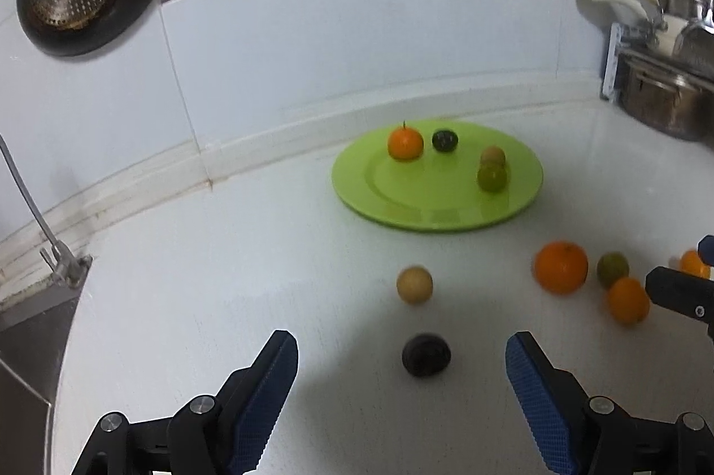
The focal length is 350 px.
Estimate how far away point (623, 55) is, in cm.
46.5
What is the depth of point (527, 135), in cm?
43.3
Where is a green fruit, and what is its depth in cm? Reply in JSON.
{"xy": [610, 266], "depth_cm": 22.4}
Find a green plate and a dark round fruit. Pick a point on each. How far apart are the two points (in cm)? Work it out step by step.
Green plate: pixel (432, 192), depth: about 33.3 cm
Dark round fruit: pixel (426, 352), depth: about 18.8 cm
Offset in the image plane: about 11.2 cm
Depth offset = 33.3 - 18.8 = 14.5 cm
Straight-line distance = sqrt(offset in the image plane^2 + depth offset^2) = sqrt(11.2^2 + 14.5^2) = 18.3 cm
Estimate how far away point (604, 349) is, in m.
0.197
